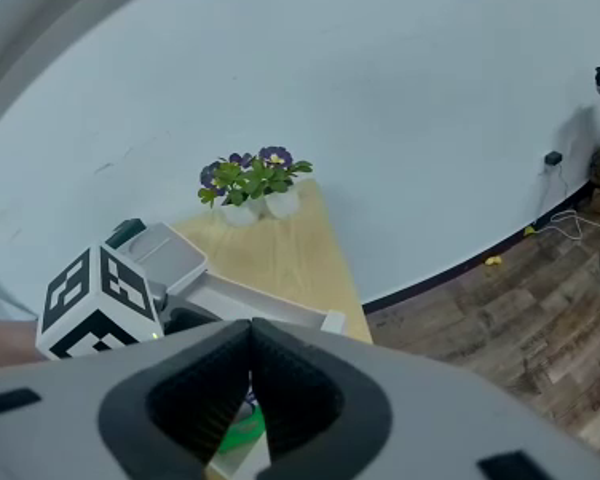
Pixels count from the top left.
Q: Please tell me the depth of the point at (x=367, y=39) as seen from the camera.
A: around 468mm
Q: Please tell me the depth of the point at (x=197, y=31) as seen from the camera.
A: around 389mm
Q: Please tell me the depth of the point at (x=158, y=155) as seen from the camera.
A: around 545mm
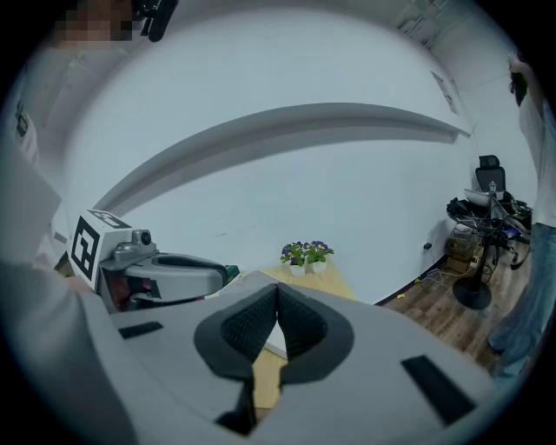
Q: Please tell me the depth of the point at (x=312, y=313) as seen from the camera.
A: around 62mm
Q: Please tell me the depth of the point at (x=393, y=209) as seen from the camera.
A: around 729mm
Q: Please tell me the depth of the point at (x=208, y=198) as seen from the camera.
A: around 670mm
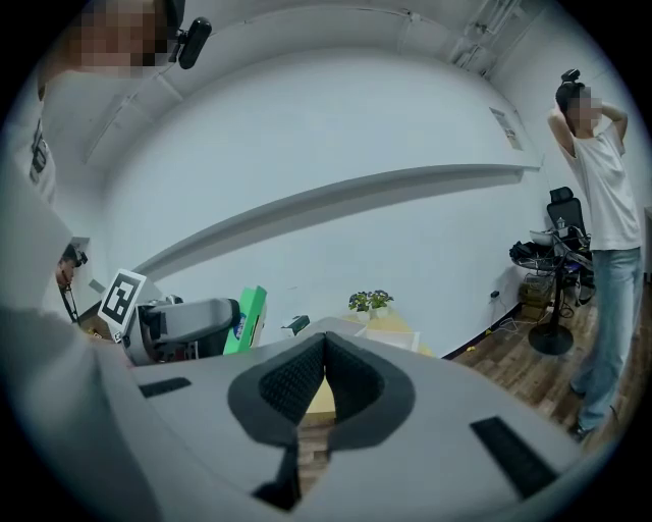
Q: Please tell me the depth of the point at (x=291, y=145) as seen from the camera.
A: around 763mm
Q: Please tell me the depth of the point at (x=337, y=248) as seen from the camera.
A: around 932mm
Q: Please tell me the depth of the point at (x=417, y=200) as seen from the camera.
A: around 919mm
